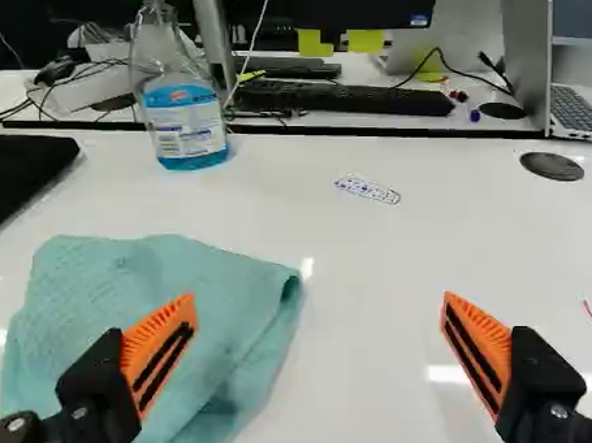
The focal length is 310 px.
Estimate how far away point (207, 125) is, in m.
0.445
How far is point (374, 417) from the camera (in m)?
0.208
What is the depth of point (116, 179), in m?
0.447
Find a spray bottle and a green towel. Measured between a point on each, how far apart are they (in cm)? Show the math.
Spray bottle: pixel (174, 88), depth ≈ 40.5 cm
Green towel: pixel (93, 286), depth ≈ 24.7 cm
Gap across the image ≈ 23.1 cm
Depth gap = 40.5 - 24.7 = 15.8 cm
Total distance = √(gap across the image² + depth gap²) = √(23.1² + 15.8²) = 28.0 cm
